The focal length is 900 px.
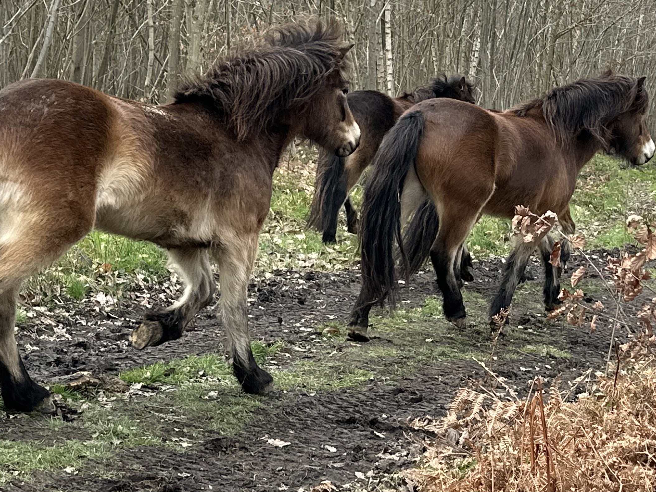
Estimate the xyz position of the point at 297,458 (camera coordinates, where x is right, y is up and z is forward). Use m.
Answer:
(-0.16, -1.15, 5.08)

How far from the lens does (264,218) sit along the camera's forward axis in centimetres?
592

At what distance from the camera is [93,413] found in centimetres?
552

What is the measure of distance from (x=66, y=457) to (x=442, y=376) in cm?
287

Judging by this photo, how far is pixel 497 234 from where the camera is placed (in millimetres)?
13183

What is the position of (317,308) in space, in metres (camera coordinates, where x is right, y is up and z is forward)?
(-0.09, -0.59, 8.74)

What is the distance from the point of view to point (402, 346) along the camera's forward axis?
24.6ft

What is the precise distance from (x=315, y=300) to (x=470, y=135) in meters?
2.37

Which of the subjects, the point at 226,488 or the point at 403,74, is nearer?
the point at 226,488

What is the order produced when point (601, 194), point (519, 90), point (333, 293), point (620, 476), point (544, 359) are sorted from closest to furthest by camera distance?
point (620, 476) < point (544, 359) < point (333, 293) < point (601, 194) < point (519, 90)

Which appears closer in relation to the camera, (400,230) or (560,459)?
(560,459)

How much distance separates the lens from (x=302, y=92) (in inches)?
251

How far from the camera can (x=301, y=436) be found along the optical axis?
541 cm

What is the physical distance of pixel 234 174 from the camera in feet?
19.4

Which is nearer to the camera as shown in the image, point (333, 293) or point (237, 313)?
point (237, 313)

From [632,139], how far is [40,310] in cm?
624

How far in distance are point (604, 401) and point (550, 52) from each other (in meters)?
20.7

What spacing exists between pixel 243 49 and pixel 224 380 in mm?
2311

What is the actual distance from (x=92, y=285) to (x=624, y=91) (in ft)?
18.6

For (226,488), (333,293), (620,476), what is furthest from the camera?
(333,293)

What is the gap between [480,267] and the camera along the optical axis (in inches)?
455

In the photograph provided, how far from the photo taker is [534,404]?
3.78 m

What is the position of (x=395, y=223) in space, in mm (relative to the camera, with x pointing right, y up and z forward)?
(567, 187, 7510)
